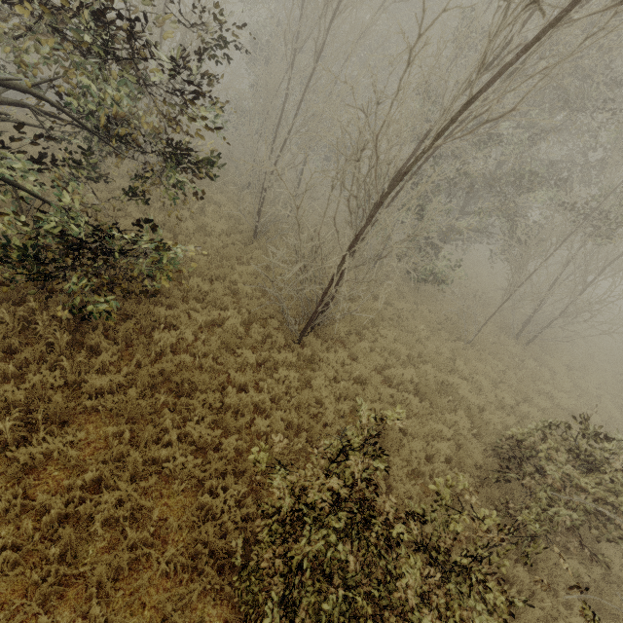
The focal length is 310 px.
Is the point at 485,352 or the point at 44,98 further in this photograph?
the point at 485,352

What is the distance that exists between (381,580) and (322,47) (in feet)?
39.5

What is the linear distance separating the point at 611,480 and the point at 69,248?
10.6 metres

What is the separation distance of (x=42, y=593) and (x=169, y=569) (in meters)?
1.36

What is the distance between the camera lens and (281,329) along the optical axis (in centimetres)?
938

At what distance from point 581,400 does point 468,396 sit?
667cm

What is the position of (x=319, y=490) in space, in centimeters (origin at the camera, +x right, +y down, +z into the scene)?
(7, 143, 249)

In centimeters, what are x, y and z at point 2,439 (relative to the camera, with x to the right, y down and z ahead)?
(-457, 189, 460)

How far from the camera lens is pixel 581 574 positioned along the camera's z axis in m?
6.07

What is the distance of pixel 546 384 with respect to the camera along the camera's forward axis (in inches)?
463

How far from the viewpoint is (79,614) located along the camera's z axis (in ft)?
12.0

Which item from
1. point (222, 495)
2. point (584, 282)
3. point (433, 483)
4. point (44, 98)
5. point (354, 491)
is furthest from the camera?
point (584, 282)

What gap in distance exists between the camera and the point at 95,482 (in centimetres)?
473

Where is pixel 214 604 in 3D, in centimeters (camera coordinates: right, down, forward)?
(-130, 393, 417)

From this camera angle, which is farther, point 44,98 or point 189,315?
point 189,315

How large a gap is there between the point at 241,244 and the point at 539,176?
34.8 feet

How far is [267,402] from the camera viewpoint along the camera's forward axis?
22.3ft

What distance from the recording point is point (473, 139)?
10633 mm

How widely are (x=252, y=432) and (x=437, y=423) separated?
16.4 ft

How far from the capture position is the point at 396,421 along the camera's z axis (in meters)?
3.00

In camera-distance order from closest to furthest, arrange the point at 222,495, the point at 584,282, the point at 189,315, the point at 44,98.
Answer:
the point at 222,495
the point at 44,98
the point at 189,315
the point at 584,282

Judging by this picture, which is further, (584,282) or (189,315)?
(584,282)

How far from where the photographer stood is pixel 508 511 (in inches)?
260
